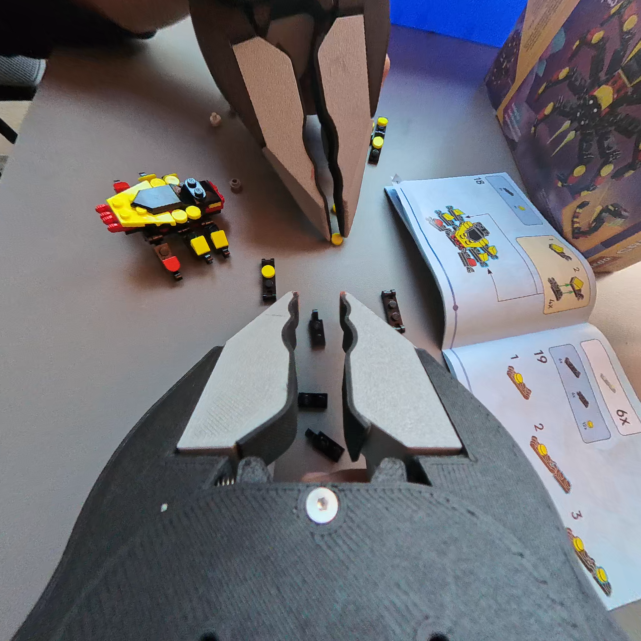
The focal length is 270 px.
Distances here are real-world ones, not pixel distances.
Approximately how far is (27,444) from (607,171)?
346 mm

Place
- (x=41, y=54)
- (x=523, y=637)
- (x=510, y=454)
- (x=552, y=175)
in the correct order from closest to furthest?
(x=523, y=637), (x=510, y=454), (x=552, y=175), (x=41, y=54)

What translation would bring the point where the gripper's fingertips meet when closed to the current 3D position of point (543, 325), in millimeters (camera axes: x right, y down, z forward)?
(141, 17, 17)

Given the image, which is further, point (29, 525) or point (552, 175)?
point (552, 175)

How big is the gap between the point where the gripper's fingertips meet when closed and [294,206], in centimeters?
7.9

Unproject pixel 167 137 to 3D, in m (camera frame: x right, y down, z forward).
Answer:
(-0.115, -0.138, 0.203)

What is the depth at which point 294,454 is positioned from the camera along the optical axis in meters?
0.141

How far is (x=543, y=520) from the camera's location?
52 mm

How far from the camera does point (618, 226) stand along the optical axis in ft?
0.500

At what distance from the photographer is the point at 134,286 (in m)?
0.164

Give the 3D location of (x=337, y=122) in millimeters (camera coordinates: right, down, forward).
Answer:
(9, -105, 143)

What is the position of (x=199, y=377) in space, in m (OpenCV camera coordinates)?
(-0.037, 0.017, 0.082)

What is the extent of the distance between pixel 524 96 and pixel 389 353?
0.251 meters

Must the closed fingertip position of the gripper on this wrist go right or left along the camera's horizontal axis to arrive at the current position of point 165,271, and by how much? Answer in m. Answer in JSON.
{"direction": "left", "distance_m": 0.097}

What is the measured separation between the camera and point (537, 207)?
0.202 meters

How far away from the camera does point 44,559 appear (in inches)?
4.74

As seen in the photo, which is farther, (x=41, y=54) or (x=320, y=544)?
(x=41, y=54)

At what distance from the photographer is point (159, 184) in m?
0.156

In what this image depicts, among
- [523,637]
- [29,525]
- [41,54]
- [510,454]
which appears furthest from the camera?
[41,54]

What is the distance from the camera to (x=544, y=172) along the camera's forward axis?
0.194 metres

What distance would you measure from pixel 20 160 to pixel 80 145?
0.039m

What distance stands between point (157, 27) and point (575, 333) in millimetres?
361

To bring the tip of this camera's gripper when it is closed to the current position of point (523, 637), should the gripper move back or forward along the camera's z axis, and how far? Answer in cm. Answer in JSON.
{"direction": "back", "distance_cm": 11.6}

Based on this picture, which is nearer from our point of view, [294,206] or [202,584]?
[202,584]

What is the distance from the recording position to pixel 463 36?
0.262m

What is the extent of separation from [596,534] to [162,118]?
381mm

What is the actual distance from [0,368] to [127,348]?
0.210 feet
